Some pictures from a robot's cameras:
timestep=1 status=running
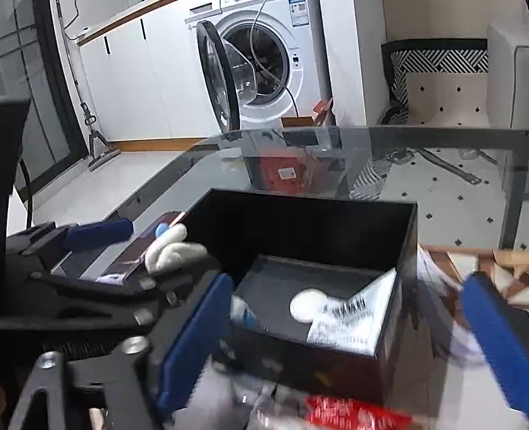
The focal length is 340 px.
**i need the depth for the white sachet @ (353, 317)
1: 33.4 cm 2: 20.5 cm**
2

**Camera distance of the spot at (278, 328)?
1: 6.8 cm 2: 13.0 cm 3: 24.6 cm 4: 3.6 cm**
3

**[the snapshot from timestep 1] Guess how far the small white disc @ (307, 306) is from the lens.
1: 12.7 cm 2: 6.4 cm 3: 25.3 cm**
3

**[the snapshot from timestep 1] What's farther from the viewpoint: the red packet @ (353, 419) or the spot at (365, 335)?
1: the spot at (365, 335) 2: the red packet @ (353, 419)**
1

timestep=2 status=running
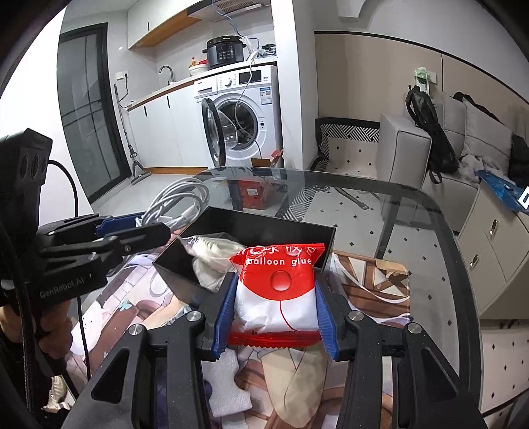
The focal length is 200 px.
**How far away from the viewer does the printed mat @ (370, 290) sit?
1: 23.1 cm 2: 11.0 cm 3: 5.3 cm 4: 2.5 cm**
1

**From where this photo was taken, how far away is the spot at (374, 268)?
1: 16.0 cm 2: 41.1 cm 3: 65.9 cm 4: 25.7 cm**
4

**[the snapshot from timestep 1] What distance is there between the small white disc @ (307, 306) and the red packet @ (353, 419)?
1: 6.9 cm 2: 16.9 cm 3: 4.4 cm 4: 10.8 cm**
4

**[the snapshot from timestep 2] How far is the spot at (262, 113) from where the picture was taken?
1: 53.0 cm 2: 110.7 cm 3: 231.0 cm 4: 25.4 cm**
2

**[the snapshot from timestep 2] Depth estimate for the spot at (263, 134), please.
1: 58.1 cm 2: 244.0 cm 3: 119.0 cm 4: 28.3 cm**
3

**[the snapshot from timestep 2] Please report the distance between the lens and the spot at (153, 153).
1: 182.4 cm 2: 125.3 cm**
1

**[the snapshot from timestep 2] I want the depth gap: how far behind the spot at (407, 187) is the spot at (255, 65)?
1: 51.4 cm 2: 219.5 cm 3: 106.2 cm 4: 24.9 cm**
1

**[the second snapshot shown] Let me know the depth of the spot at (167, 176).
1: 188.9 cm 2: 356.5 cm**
1

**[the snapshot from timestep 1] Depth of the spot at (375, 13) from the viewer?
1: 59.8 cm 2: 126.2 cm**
2

